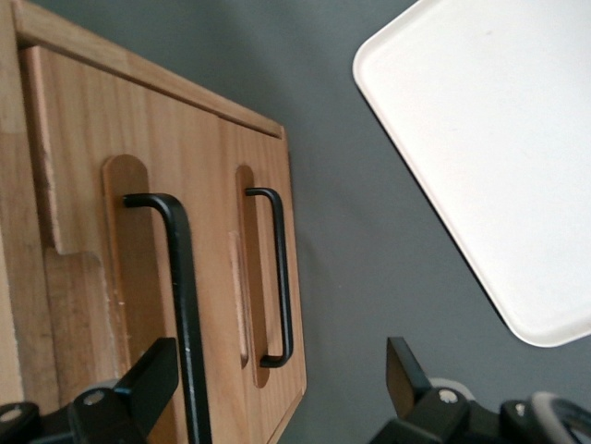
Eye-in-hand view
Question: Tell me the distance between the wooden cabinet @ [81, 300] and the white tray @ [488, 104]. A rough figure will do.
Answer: Roughly 401 millimeters.

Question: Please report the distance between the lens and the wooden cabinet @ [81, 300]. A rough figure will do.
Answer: That's 168 millimeters.

